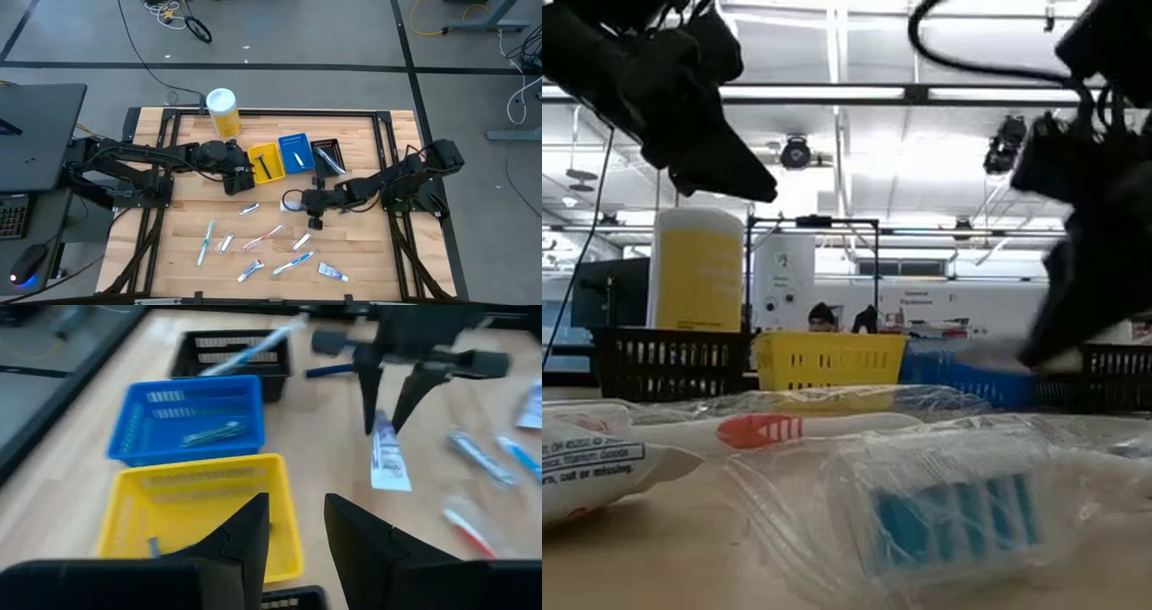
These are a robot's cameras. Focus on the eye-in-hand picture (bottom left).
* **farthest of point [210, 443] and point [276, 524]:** point [210, 443]
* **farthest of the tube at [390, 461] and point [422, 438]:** point [422, 438]
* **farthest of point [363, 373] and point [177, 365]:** point [177, 365]
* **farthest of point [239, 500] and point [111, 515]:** point [239, 500]
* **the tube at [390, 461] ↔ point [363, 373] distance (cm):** 9
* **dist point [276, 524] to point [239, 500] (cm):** 5
